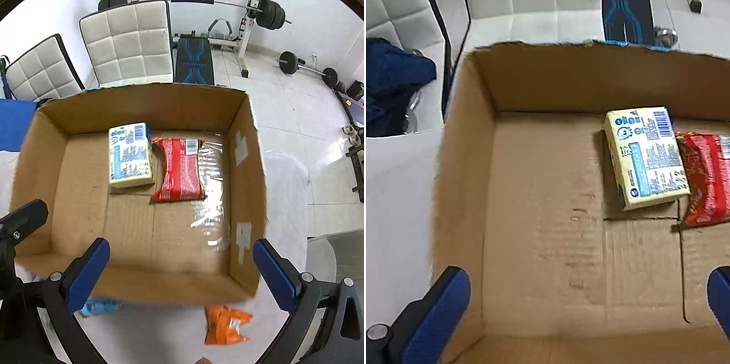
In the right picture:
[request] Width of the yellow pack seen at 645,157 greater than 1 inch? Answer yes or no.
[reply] Yes.
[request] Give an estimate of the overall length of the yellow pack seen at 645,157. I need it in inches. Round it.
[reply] About 4 inches.
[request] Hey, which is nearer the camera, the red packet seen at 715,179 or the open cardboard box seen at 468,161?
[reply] The open cardboard box.
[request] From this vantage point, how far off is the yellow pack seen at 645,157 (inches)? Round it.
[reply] About 11 inches.
